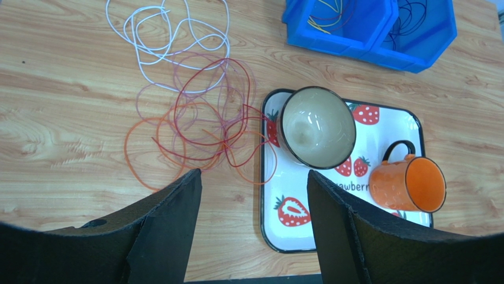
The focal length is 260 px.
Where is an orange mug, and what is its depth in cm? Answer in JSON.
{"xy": [415, 171], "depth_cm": 43.2}
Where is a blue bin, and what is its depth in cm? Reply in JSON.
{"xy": [362, 32], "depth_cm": 47.1}
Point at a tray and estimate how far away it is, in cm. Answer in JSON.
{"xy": [287, 233], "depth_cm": 40.5}
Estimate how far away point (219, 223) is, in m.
0.377
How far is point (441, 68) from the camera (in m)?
0.613
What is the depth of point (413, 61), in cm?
50.2
